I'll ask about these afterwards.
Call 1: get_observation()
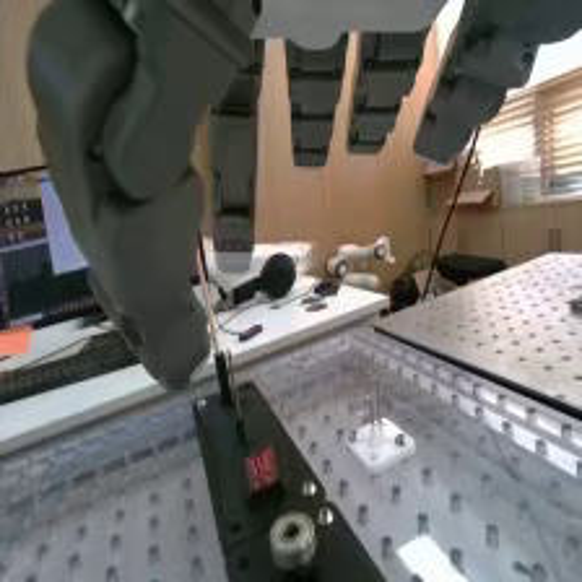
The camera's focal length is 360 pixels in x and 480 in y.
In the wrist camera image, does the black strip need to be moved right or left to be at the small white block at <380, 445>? left
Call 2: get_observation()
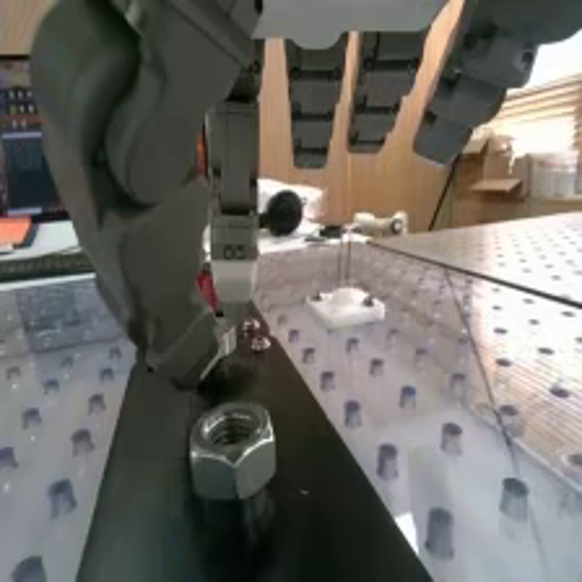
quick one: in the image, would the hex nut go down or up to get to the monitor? up
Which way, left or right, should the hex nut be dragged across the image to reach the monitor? left
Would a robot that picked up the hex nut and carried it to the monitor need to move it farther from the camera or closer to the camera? farther
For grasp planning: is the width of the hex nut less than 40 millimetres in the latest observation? yes
